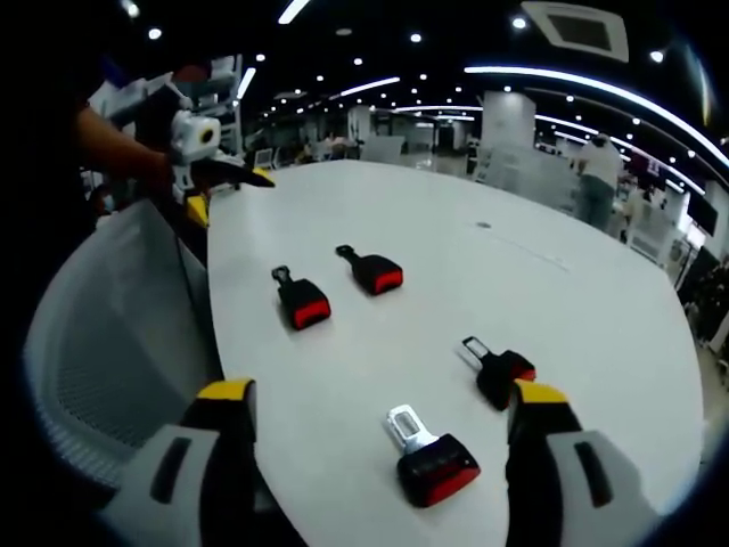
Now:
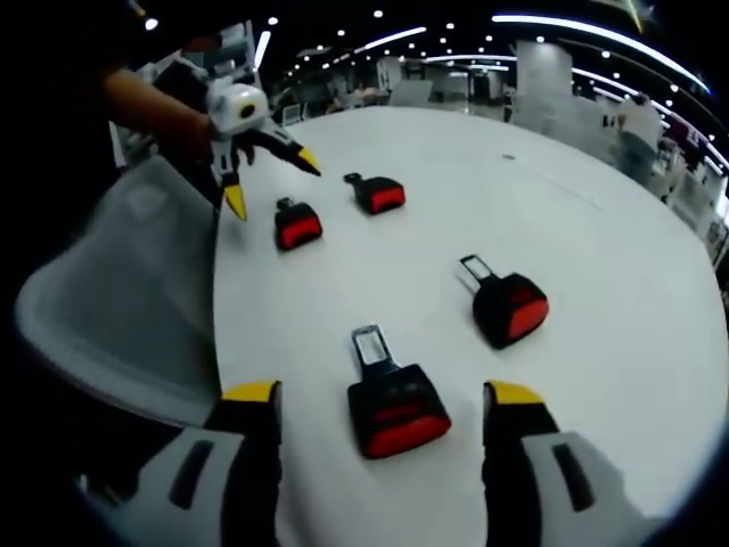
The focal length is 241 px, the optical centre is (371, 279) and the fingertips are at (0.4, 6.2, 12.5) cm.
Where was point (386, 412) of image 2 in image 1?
[434, 472]
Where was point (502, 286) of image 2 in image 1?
[501, 363]
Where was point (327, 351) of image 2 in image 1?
[365, 432]
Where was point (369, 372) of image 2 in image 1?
[410, 445]
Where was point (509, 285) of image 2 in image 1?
[506, 361]
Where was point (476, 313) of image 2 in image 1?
[481, 386]
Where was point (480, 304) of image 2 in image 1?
[483, 379]
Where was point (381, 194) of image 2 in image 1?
[383, 276]
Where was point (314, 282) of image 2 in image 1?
[333, 365]
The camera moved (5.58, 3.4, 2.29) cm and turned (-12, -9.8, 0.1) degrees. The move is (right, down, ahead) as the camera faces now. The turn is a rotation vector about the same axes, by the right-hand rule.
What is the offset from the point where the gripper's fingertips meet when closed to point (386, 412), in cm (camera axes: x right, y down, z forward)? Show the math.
Match in image 1: (434, 472)
Lens distortion: too large to triangulate
Depth by eye ~ 10.5 cm
Right of the camera ~ 0.7 cm
Down from the camera ~ 6.5 cm
Offset = (right, down, depth) - fingertips = (0.7, 6.5, 10.5) - (0.4, 6.2, 12.5) = (0.3, 0.3, -2.0) cm
Between the fingers? yes
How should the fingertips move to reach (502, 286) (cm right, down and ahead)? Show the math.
Match in image 1: (501, 363)
Lens distortion: too large to triangulate
Depth by eye ~ 15.3 cm
Right of the camera ~ 9.3 cm
Down from the camera ~ 0.5 cm
Offset = (right, down, depth) - fingertips = (9.3, 0.5, 15.3) - (0.4, 6.2, 12.5) = (8.9, -5.7, 2.8) cm
Between the fingers? no
